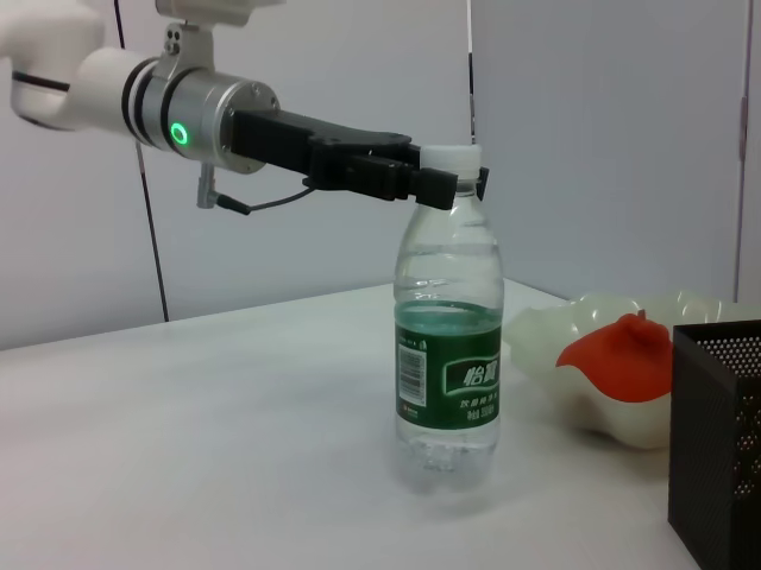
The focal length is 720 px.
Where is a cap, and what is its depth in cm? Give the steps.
Position in the image: (460, 160)
Opposite edges: (420, 162), (480, 162)
Span in pixels = 480 - 420 = 60 px
Actual span ≈ 3.2 cm
Depth = focal length * actual span / span in pixels = 720 * 3.2 / 60 = 38.4 cm
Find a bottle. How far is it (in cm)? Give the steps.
Position in the image: (450, 285)
Opposite edges: (395, 317), (502, 317)
Span in pixels = 502 - 395 = 107 px
Actual span ≈ 6.0 cm
Depth = focal length * actual span / span in pixels = 720 * 6.0 / 107 = 40.4 cm
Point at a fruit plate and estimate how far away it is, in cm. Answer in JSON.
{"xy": [538, 337], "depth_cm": 56.2}
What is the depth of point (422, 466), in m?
0.43
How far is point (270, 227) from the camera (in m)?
0.87
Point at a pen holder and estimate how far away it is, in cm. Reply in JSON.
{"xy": [715, 486], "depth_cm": 32.5}
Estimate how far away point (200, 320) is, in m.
0.81
